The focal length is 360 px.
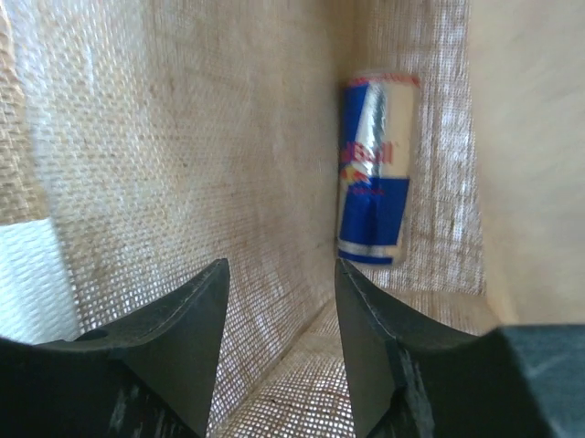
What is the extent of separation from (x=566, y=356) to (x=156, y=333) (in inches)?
2.82

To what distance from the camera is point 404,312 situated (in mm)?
89

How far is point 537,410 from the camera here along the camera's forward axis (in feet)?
0.10

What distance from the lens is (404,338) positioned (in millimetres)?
70

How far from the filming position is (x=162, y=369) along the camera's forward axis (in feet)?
0.25

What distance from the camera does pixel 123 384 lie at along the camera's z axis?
0.198 feet

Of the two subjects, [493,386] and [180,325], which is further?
[180,325]

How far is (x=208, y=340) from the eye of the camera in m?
0.12

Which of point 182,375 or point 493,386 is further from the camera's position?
point 182,375

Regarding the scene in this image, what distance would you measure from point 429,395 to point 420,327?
0.084 ft

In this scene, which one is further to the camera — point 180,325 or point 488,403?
point 180,325

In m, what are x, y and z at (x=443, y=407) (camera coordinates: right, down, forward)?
(0.021, 0.026, 0.050)

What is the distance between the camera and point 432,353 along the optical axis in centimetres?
4.4

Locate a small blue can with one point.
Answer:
(375,169)

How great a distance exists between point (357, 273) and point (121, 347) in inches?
3.20

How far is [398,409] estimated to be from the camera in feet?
0.21

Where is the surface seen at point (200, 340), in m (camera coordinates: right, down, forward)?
(-0.028, 0.036, 0.106)
